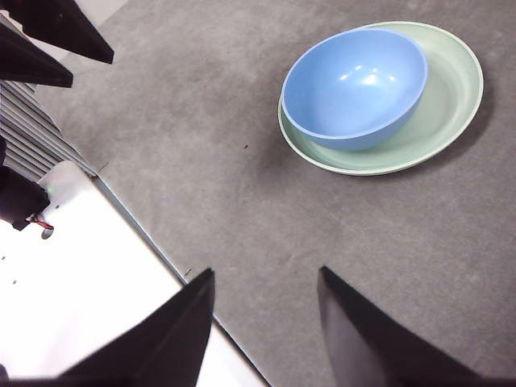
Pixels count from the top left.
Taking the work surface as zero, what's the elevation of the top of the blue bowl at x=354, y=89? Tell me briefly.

It reaches 5.8 cm.

